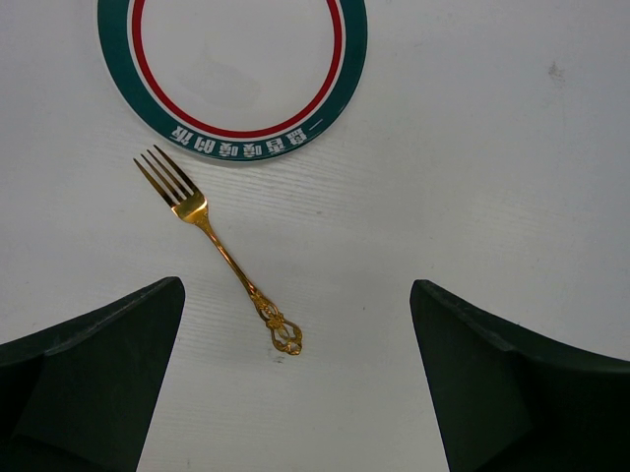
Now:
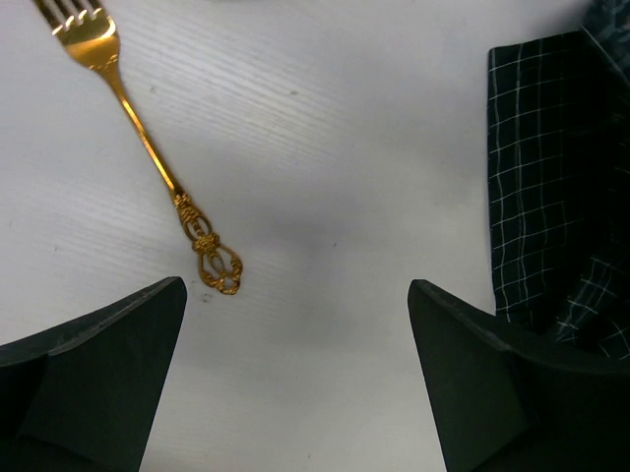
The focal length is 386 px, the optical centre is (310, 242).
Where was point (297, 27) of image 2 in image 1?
[315, 171]
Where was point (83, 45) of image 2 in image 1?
[189, 213]
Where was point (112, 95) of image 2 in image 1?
[206, 237]
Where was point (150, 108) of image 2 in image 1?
[229, 240]
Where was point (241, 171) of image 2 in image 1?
[292, 269]
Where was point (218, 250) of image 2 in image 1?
[283, 324]
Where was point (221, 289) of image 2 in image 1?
[289, 352]
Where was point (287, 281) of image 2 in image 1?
[334, 340]
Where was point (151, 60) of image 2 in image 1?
[227, 210]
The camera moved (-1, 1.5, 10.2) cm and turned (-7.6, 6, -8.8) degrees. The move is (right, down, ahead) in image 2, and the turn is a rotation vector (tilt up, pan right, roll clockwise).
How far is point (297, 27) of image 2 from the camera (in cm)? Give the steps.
In image 1: (315, 171)
Lens distortion: small
Corrected for the turn = (315, 171) rotated by (7.6, -6, 8.8) degrees = (289, 115)
Shift in y = 115 − 27 = 88 px
Pixels from centre = 115 − 242 = -127 px
Depth = (focal length × move down − pixels from centre × move ahead) / shift = (386 × 1.5 − (-127) × 10.2) / 88 = (579 − (-1295.4)) / 88 = 1874.4 / 88 = 21.3 cm
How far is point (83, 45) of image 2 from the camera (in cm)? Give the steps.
In image 1: (189, 213)
Lens distortion: small
Corrected for the turn = (189, 213) rotated by (7.6, -6, 8.8) degrees = (150, 136)
Shift in y = 136 − 45 = 91 px
Pixels from centre = 136 − 242 = -106 px
Depth = (focal length × move down − pixels from centre × move ahead) / shift = (386 × 1.5 − (-106) × 10.2) / 91 = (579 − (-1081.2)) / 91 = 1660.2 / 91 = 18.2 cm
